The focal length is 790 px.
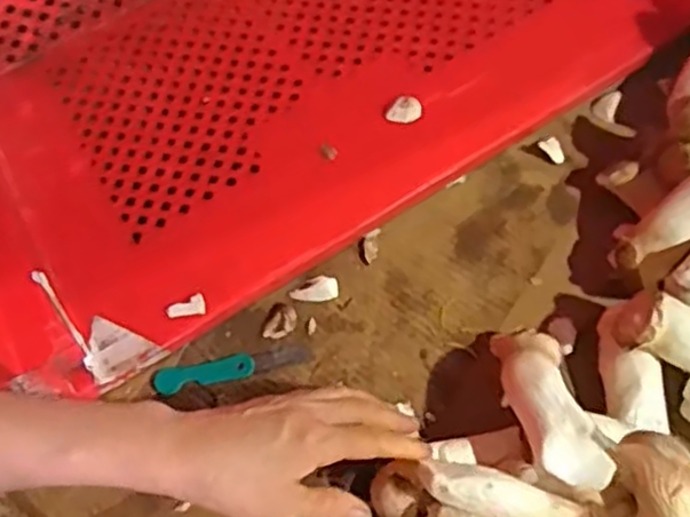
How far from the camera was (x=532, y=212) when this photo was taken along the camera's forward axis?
61.7 centimetres

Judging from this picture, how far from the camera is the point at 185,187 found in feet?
2.006

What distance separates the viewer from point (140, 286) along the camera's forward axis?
57.1cm

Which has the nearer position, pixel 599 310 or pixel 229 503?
pixel 229 503

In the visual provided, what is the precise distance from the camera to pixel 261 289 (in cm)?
57.2

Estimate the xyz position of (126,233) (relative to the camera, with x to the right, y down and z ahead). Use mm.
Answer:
(-167, -19, 595)

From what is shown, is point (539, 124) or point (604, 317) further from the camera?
point (539, 124)

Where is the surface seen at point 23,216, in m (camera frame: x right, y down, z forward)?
(-0.247, -0.032, 0.596)

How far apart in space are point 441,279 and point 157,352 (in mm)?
215

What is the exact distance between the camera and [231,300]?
56.2 cm

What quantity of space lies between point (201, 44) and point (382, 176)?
0.684 feet

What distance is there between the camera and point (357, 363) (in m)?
0.567

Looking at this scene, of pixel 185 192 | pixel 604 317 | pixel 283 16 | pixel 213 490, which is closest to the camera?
pixel 213 490

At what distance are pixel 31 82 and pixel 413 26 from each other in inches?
13.12

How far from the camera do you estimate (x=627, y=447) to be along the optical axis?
45.1cm

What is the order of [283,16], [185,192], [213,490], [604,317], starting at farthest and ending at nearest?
[283,16] > [185,192] > [604,317] > [213,490]

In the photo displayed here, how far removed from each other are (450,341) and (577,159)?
0.189m

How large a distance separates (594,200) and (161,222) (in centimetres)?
33.6

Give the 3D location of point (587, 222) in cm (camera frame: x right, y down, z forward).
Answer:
(18.7, -2.8, 61.3)

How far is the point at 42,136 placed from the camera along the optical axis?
0.636 meters

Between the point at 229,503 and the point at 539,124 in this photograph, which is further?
the point at 539,124

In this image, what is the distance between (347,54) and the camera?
663 mm

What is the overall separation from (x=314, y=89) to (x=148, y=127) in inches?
5.51
